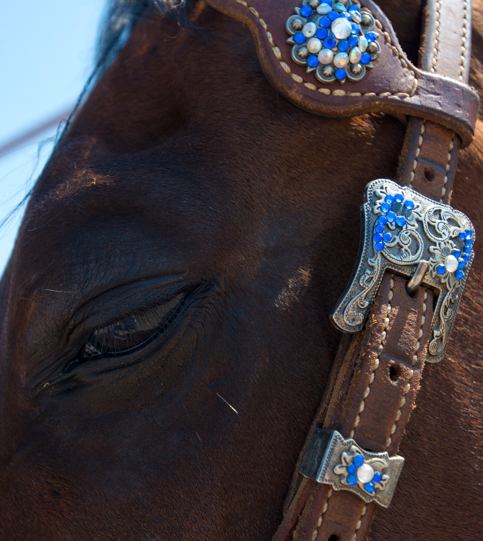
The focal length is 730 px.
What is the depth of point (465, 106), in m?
0.251
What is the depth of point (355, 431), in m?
0.225
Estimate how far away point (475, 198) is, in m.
0.259
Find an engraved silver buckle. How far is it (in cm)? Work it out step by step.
Position in the image: (408, 254)
Opposite edges: (411, 190), (427, 360)
Span in the image = sqrt((427 - 411)^2 + (360 - 190)^2) = 171 px
Actual span ≈ 5.5 cm
Depth = focal length * actual span / span in the image = 730 * 5.5 / 171 = 23.5 cm
